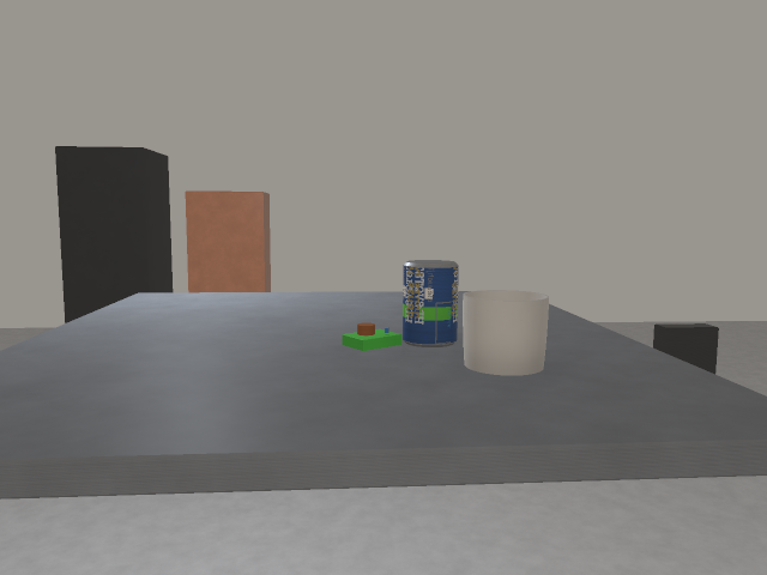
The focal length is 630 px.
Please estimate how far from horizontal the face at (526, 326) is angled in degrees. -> 88°
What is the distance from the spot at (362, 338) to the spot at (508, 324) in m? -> 0.21 metres
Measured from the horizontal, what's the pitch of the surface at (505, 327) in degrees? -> 88°
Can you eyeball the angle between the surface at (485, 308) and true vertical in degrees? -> 1°
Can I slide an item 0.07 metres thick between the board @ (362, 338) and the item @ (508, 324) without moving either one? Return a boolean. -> true
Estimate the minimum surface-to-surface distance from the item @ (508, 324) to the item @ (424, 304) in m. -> 0.06 metres
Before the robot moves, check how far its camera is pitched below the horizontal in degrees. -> 7°
